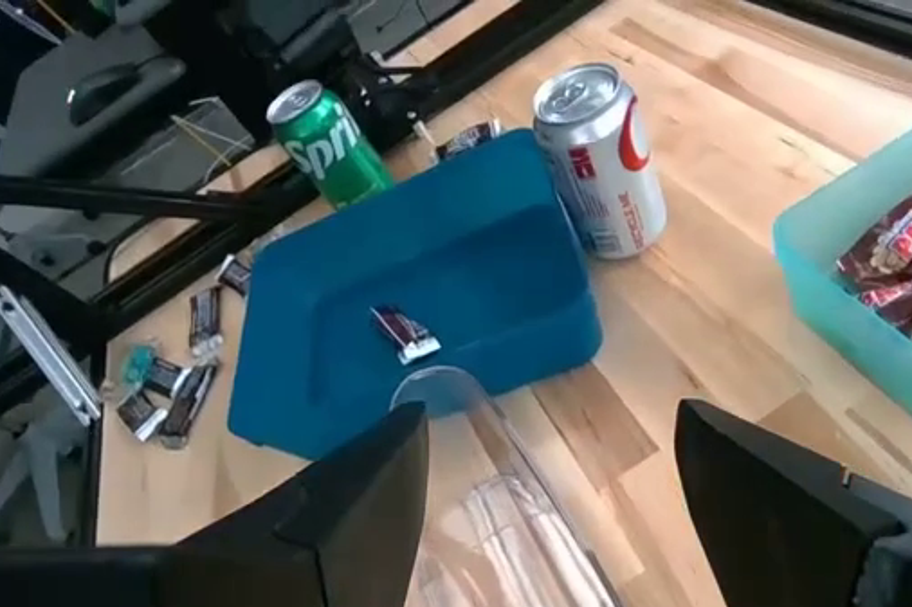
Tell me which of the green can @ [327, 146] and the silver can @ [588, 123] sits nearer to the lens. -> silver can
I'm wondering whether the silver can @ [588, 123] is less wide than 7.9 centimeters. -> Yep
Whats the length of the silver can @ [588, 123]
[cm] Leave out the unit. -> 12.6
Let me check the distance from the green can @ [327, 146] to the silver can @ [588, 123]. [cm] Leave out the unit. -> 26.2
